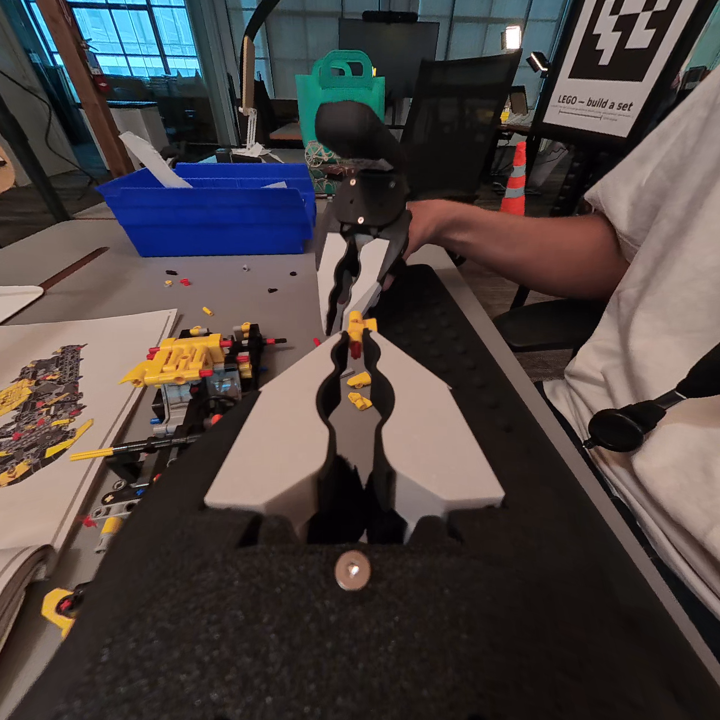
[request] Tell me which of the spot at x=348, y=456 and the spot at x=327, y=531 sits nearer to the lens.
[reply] spot at x=327, y=531
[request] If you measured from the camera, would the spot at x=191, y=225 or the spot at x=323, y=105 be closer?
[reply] spot at x=323, y=105
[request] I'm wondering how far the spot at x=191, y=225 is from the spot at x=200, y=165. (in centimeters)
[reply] 21.1
